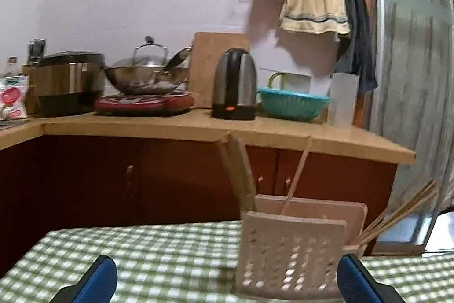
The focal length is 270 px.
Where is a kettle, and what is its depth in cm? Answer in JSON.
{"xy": [236, 74], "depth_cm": 76.9}
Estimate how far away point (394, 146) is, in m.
0.711
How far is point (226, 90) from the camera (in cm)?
78.9
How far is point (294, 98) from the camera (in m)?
0.901
